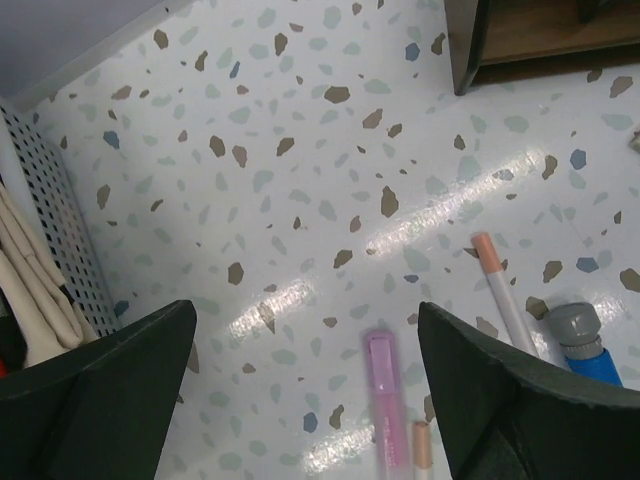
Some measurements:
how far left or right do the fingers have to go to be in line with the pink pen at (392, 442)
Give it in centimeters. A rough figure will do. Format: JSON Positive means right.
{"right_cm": 6}
